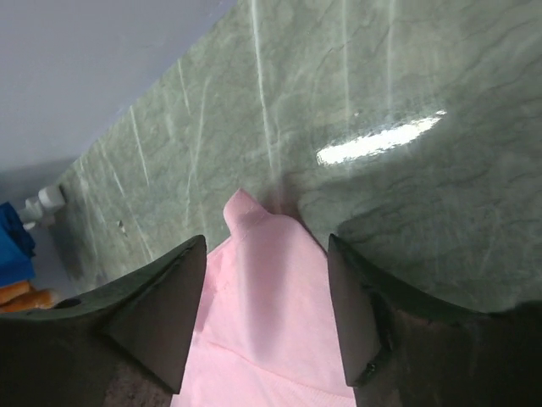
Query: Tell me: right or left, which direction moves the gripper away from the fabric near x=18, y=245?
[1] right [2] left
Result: 1
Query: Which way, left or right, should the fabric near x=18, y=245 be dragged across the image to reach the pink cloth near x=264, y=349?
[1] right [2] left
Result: 1
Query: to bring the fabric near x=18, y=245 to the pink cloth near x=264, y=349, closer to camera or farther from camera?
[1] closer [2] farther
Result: 1
